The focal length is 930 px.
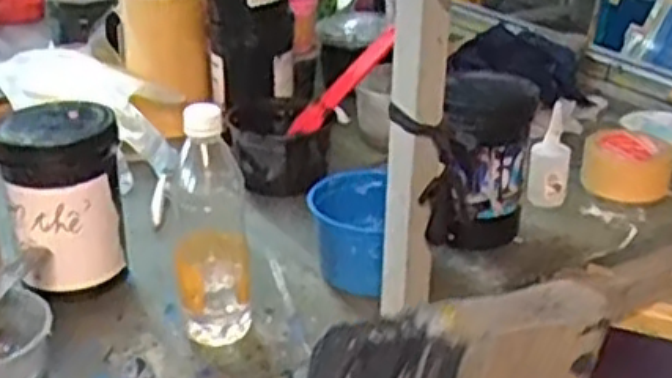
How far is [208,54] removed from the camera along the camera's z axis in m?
1.170

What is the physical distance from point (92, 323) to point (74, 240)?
8.0 cm

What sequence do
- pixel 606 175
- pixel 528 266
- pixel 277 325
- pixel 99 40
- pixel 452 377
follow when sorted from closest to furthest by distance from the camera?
pixel 452 377
pixel 277 325
pixel 528 266
pixel 606 175
pixel 99 40

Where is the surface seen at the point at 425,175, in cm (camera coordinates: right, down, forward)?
(6.9, -1.0, 71.5)

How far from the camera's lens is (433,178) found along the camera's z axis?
2.349 ft

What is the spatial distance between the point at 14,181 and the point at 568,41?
2.819 ft

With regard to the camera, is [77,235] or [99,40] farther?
[99,40]

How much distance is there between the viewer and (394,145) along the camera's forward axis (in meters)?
0.715

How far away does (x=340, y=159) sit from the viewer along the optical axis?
1161 mm

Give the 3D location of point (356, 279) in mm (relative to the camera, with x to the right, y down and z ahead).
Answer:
(19, 86, 879)

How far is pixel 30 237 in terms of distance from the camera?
83.7 cm

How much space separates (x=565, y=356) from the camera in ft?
1.062

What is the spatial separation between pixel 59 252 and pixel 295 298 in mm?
224

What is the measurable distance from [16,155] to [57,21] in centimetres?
47.9

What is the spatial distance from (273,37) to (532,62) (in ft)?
1.210

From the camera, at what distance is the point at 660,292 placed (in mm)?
1057

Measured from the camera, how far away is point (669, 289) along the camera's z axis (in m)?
1.058

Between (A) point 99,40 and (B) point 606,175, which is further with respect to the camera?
(A) point 99,40

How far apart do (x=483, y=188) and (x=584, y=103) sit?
0.446m

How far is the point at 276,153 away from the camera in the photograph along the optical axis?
102.8 centimetres

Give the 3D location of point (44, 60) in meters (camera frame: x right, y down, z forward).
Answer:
(-0.374, -0.165, 1.188)

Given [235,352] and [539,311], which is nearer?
[539,311]

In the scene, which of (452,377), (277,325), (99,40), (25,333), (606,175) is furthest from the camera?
(99,40)
